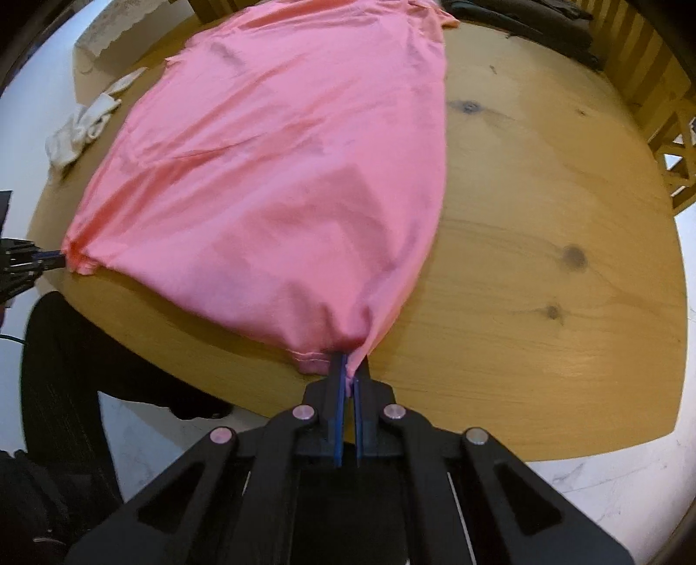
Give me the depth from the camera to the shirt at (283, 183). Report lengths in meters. 0.149 m.
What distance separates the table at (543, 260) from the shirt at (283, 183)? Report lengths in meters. ~0.169 m
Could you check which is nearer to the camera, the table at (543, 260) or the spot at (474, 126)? The table at (543, 260) is the nearer one.
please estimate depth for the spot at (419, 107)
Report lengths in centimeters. Roughly 16.5 cm.
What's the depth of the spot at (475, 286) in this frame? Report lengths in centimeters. Looks like 14.1 cm.
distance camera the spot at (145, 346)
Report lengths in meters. 0.160 m from the camera.
